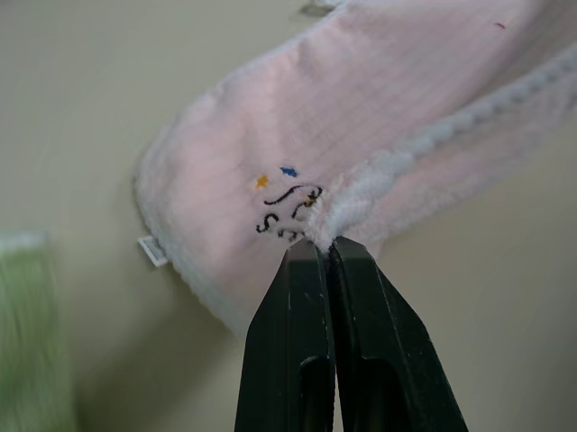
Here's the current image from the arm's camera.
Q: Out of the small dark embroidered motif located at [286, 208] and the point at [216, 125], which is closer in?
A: small dark embroidered motif located at [286, 208]
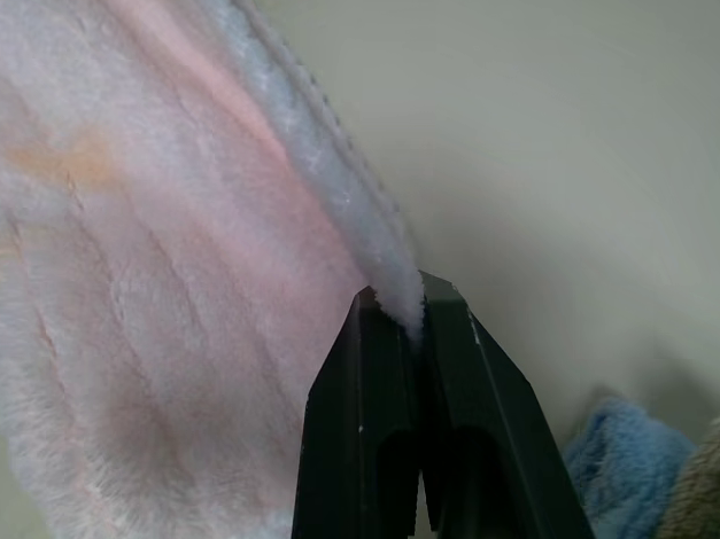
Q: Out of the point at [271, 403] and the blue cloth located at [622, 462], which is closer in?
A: point at [271, 403]
